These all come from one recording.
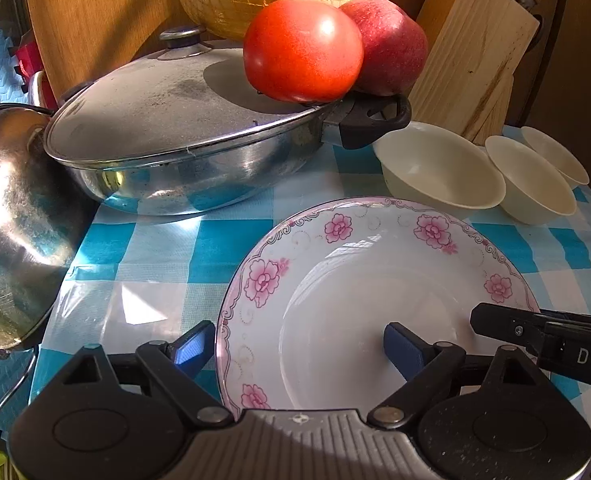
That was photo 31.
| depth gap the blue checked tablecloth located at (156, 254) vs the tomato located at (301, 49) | 7.4 cm |
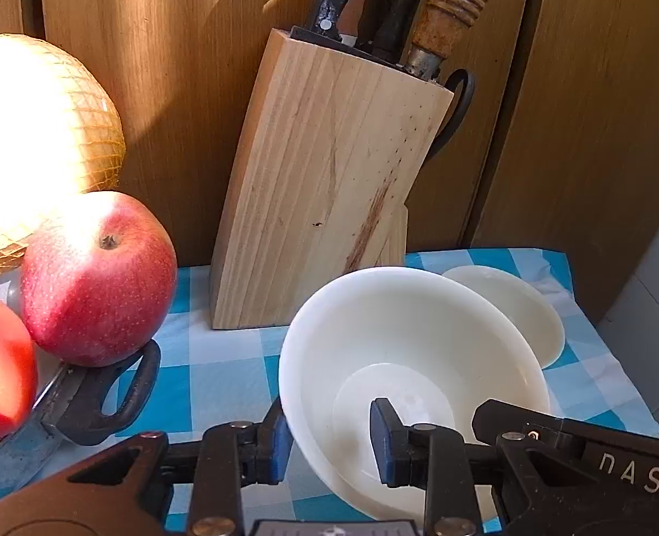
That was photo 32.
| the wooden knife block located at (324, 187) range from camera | 26.1 cm |
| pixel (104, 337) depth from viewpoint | 16.6 cm |
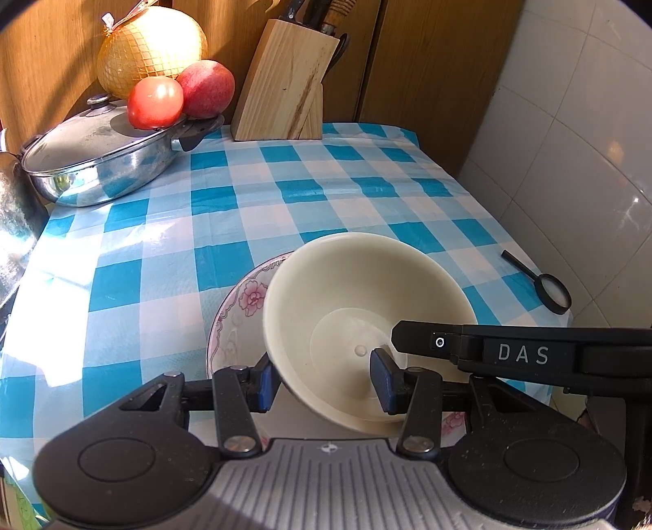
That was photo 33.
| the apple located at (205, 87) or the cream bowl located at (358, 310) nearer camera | the cream bowl |
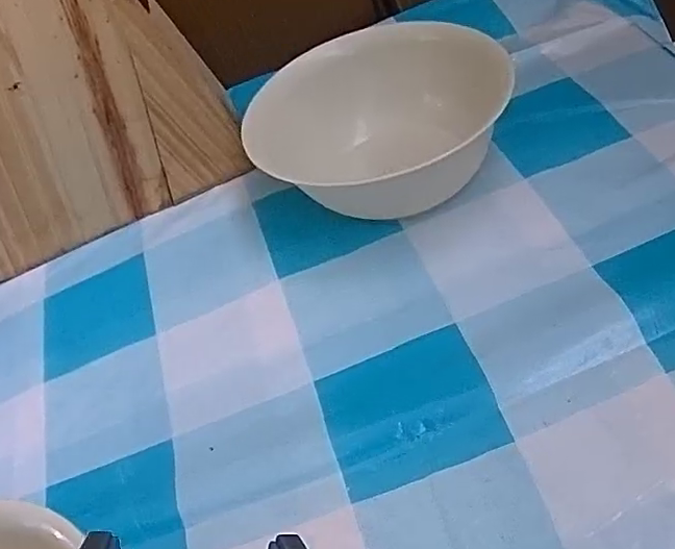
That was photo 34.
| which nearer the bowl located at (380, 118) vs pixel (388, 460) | pixel (388, 460) |
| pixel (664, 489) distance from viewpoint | 21.3 cm |
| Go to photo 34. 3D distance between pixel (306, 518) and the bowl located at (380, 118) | 19.0 cm |
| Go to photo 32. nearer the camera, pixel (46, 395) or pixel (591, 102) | pixel (46, 395) |
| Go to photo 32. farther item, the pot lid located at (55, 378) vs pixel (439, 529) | the pot lid located at (55, 378) |
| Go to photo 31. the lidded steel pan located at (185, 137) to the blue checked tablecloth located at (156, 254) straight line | 9.3 cm |
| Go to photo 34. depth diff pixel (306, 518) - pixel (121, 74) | -9.5 cm |
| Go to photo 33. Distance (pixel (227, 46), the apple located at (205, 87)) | 18.6 cm |
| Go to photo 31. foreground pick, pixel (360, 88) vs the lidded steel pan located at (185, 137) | the lidded steel pan located at (185, 137) |
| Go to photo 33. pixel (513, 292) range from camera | 32.9 cm |
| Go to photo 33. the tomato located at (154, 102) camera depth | 24.1 cm |
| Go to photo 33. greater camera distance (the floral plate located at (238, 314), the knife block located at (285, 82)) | the knife block |
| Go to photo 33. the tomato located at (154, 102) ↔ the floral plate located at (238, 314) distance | 25.2 cm |
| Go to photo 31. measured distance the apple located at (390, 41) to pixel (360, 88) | 4.6 cm |
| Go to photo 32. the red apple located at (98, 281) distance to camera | 15.8 cm |
